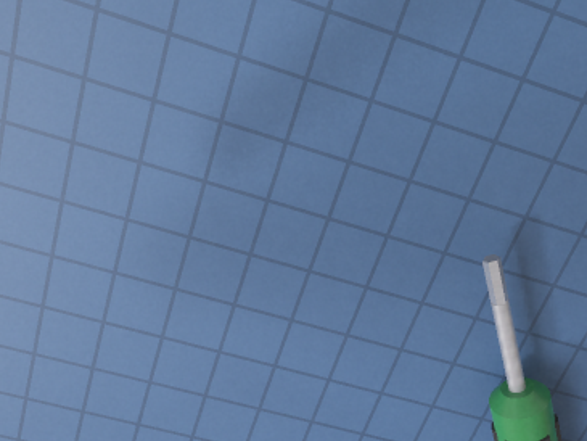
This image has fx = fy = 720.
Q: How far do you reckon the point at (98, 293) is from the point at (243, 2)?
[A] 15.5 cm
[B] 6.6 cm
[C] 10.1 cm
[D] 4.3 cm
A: B
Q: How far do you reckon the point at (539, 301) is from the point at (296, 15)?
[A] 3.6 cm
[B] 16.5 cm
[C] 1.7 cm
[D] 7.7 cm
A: D
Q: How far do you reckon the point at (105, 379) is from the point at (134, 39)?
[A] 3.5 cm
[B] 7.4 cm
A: B
